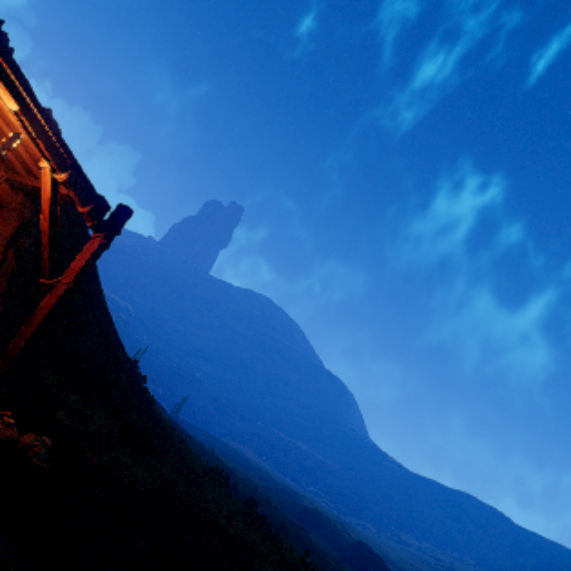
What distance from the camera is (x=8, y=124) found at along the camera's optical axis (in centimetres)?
832

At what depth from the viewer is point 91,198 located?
841 cm

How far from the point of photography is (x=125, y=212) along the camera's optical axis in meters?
9.03

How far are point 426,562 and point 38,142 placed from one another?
85.9 m

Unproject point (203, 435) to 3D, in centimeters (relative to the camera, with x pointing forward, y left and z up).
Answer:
(7658, 1139, -2050)

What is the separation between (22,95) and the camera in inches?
280

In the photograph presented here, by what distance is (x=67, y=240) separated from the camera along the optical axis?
1245cm

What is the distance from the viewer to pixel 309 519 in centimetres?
5733

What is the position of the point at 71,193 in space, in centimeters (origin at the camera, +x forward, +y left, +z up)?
(817, 313, 131)

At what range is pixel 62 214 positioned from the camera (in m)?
12.6

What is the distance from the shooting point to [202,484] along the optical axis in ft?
43.9

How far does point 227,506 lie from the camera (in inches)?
523

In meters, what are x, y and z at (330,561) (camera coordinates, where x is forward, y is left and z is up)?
(35.77, -2.62, -17.25)
